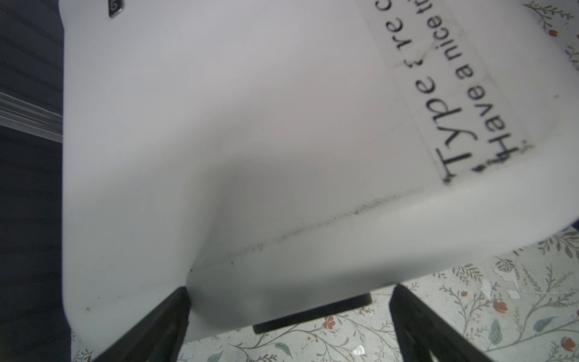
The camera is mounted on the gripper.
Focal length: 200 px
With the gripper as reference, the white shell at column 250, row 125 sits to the left.
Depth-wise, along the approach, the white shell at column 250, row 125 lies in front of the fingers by 4 centimeters.
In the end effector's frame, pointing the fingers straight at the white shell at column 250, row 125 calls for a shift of 2 centimeters to the left and 7 centimeters up.
